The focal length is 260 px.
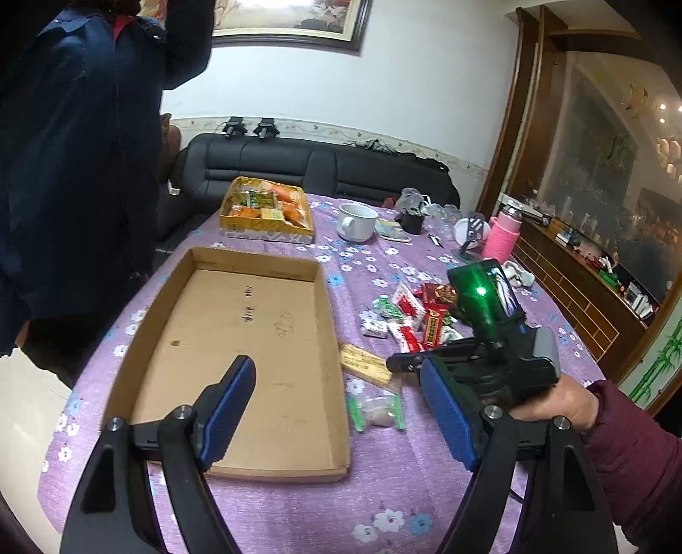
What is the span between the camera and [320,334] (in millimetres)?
308

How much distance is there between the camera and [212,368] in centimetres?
23.9

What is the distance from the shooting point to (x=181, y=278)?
1.039ft

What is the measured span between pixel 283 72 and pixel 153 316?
1756 mm

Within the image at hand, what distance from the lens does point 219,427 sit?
0.07 meters

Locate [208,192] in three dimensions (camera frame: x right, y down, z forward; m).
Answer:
(-0.762, -0.559, 1.338)

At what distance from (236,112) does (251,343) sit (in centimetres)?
174.3

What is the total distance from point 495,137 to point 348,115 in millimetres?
1180

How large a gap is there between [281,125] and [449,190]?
1.21m

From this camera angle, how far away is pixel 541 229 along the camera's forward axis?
1.02 m

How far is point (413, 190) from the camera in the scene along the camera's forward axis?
48.93 inches

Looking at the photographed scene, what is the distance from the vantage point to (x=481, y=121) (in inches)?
58.36

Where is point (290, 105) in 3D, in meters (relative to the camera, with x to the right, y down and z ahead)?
(-0.307, -1.192, 1.396)

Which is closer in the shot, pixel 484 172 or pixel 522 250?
pixel 522 250

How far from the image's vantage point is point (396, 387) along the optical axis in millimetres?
271

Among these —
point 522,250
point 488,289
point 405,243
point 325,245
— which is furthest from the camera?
point 522,250

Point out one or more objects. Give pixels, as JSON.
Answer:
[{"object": "standing person", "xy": [76, 171]}, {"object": "cardboard tray", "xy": [238, 350]}]

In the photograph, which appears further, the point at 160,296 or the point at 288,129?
the point at 288,129
